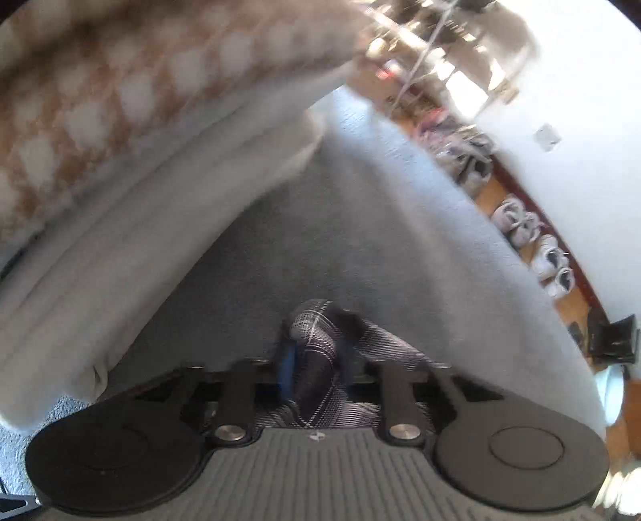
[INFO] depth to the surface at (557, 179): 0.80 m
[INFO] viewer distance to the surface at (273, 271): 0.17 m
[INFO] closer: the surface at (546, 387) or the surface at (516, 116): The surface at (546, 387)
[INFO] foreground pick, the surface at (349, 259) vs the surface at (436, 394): The surface at (436, 394)
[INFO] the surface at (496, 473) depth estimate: 0.04 m
